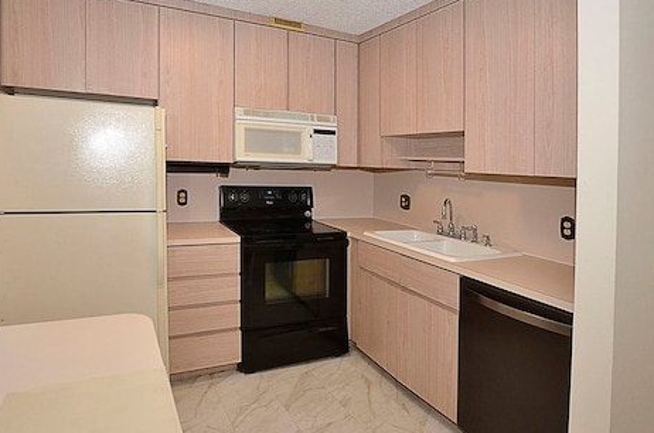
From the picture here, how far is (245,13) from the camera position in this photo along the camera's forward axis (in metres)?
2.76

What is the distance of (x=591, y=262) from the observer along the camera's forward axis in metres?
1.40

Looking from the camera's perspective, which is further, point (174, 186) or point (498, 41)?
point (174, 186)

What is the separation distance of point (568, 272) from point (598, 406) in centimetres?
84

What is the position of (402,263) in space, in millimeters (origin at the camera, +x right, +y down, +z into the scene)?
(428, 267, 2542)

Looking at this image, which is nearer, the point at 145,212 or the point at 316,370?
the point at 145,212

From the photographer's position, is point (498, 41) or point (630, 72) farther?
point (498, 41)

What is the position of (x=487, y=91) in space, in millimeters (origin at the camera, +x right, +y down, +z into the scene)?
(814, -643, 2234)

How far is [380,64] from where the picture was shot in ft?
9.93

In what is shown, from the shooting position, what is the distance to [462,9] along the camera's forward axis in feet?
7.73

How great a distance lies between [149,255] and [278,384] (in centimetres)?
115

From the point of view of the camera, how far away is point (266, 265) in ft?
9.09

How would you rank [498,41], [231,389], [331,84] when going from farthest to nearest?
[331,84] > [231,389] > [498,41]

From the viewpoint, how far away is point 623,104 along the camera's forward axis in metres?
1.30

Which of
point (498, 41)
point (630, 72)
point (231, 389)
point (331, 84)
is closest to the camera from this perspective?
point (630, 72)

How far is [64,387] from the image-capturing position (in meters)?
0.96

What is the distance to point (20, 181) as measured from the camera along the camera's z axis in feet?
6.25

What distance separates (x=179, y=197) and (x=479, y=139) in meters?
2.03

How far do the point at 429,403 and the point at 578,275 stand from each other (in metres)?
1.29

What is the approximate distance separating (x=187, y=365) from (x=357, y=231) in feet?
4.63

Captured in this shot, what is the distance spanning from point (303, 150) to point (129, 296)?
1476 millimetres

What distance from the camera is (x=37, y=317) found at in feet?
6.58

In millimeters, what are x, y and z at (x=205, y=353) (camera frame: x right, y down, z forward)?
(-751, 837, 2672)
